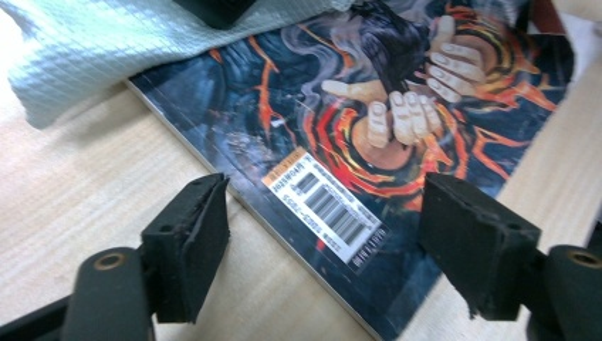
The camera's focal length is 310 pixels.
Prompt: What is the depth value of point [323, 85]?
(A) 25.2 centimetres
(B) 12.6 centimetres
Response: (B)

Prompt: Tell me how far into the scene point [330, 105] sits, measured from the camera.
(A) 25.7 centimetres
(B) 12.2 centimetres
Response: (B)

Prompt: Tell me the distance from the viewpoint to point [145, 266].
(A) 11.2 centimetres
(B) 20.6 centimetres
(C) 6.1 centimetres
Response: (C)

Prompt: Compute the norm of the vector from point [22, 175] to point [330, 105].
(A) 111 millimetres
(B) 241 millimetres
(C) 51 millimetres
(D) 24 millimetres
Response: (A)

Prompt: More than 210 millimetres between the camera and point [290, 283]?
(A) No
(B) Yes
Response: (A)

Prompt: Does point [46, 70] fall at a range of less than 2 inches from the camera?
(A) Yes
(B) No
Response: (B)

